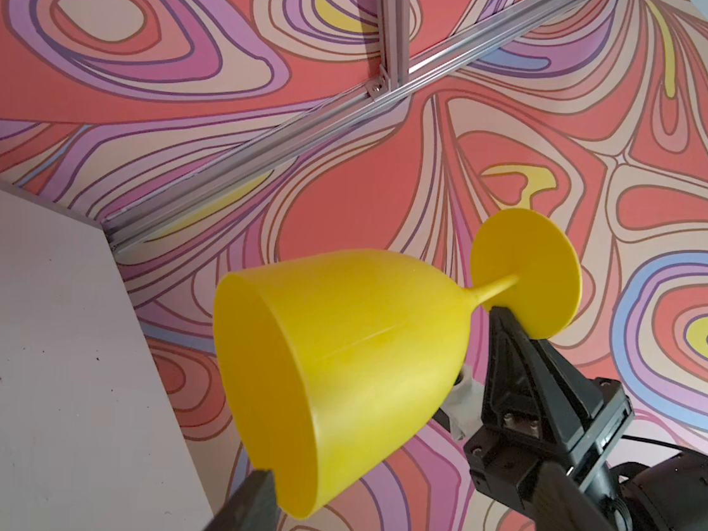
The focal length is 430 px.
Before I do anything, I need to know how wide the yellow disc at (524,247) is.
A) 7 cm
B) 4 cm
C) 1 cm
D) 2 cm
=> A) 7 cm
